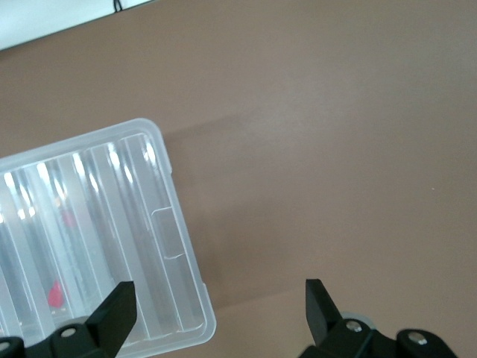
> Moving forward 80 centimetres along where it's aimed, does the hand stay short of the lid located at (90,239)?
Nope
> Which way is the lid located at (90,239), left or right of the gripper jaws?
Left
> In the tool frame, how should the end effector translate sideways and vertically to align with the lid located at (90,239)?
24.5 centimetres to the left, 8.0 centimetres down
